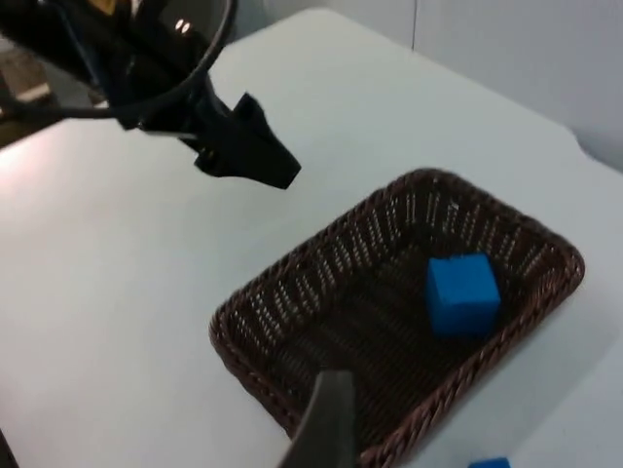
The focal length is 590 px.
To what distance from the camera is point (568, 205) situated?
0.634 metres

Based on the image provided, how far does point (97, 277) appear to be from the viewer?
2.032 ft

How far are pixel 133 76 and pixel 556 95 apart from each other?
1.749ft

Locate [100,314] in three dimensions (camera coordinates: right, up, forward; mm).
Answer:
(-206, -63, 587)

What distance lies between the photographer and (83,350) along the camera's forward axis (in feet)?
1.838

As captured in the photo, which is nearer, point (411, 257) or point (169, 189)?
point (411, 257)

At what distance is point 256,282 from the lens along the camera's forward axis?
509 millimetres

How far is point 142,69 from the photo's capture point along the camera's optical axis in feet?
1.169

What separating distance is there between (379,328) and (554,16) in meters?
0.399

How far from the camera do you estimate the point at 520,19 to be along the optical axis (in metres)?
0.685

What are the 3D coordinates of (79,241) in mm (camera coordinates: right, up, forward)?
(-254, 10, 658)

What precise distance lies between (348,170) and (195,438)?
1.159 feet

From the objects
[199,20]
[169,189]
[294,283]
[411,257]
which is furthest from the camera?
[199,20]

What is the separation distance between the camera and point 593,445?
0.464 meters

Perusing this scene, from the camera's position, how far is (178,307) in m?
0.584

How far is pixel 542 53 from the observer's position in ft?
2.255

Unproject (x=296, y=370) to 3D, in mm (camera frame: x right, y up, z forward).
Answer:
(-12, -103, 510)

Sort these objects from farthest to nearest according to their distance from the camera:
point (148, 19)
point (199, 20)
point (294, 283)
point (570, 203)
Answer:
point (199, 20)
point (570, 203)
point (294, 283)
point (148, 19)

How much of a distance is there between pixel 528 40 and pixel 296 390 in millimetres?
487

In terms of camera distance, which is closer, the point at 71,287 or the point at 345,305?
the point at 345,305

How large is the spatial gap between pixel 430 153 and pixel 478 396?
1.033 feet

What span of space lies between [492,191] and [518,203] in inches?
1.22
